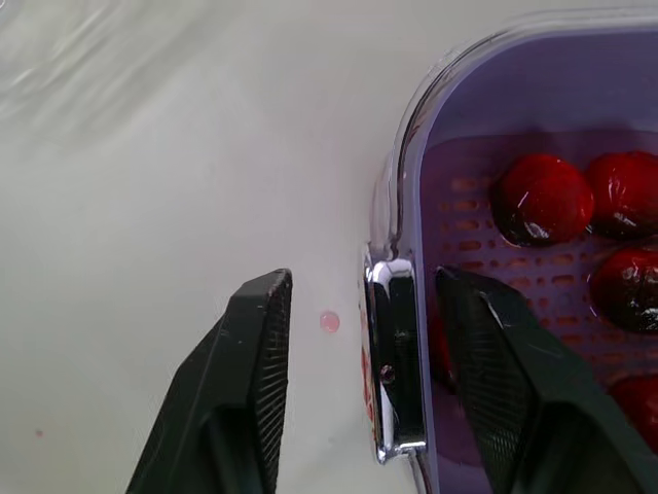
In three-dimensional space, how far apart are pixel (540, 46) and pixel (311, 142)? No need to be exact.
roughly 9 cm
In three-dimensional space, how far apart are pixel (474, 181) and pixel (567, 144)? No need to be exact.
roughly 4 cm
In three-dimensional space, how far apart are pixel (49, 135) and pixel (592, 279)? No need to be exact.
roughly 21 cm
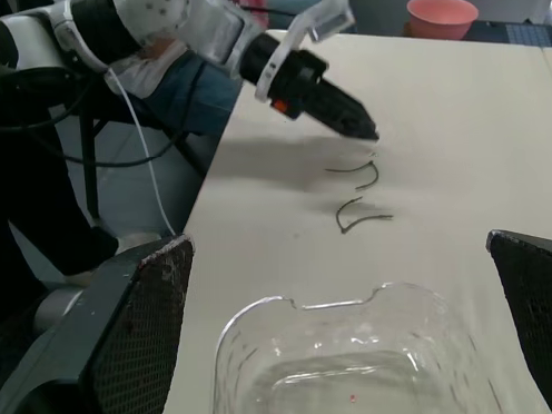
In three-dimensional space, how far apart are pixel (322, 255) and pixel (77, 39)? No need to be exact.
roughly 29 cm
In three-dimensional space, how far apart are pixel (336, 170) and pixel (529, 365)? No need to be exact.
roughly 37 cm
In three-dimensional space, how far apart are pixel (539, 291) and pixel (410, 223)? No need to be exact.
roughly 32 cm
